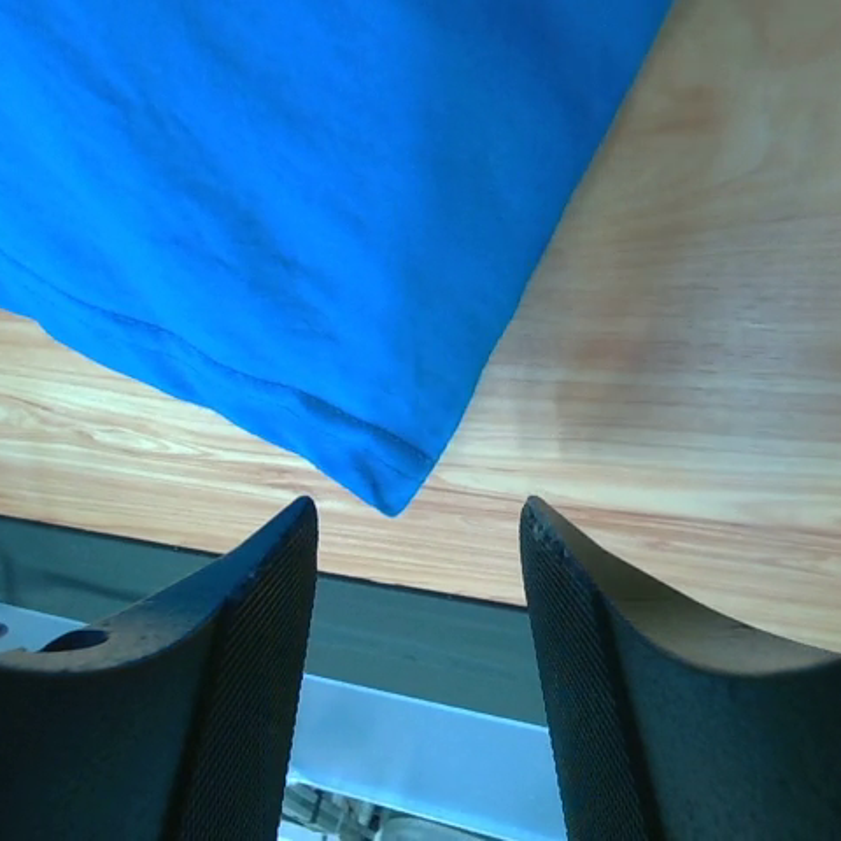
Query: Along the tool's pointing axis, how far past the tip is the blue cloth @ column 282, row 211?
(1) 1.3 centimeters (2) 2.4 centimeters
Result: (2) 2.4 centimeters
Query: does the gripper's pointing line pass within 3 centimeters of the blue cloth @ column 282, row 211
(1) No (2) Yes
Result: (1) No
